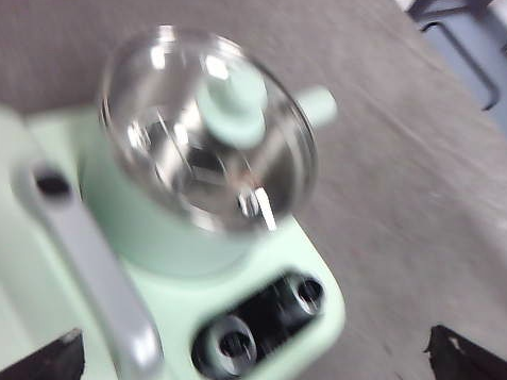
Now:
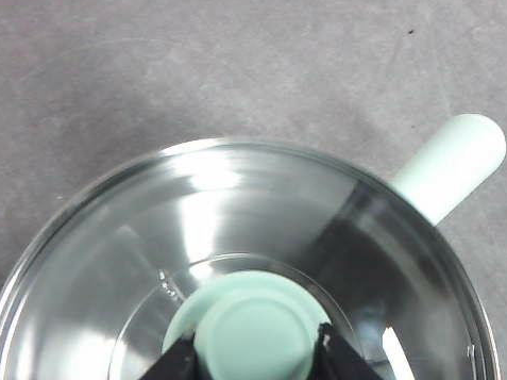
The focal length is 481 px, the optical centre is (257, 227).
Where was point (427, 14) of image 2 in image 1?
[301, 66]
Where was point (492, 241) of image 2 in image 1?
[319, 192]
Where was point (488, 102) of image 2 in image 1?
[327, 123]
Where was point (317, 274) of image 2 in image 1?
hidden
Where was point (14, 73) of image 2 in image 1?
[33, 2]
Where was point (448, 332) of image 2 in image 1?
[305, 148]
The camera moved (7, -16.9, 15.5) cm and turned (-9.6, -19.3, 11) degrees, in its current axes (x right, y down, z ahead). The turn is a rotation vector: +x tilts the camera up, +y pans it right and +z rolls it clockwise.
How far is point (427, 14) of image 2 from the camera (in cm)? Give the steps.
Same point in image 1: (301, 66)
Lens distortion: small
Corrected for the turn = (301, 66) rotated by (9.6, 19.3, -11) degrees = (439, -73)
Parallax in y = -73 − 14 = -87 px
Pixels from centre = -73 − 227 = -300 px
Depth = (focal length × move down − pixels from centre × move ahead) / parallax = (481 × (-16.9) − (-300) × 15.5) / (-87) = (-8128.9 − (-4650)) / (-87) = -3478.9 / (-87) = 40.0 cm
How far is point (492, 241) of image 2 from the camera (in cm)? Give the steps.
Same point in image 1: (319, 192)
Lens distortion: small
Corrected for the turn = (319, 192) rotated by (9.6, 19.3, -11) degrees = (485, 70)
Parallax in y = 70 − 241 = -171 px
Pixels from centre = 70 − 227 = -157 px
Depth = (focal length × move down − pixels from centre × move ahead) / parallax = (481 × (-16.9) − (-157) × 15.5) / (-171) = (-8128.9 − (-2433.5)) / (-171) = -5695.4 / (-171) = 33.3 cm
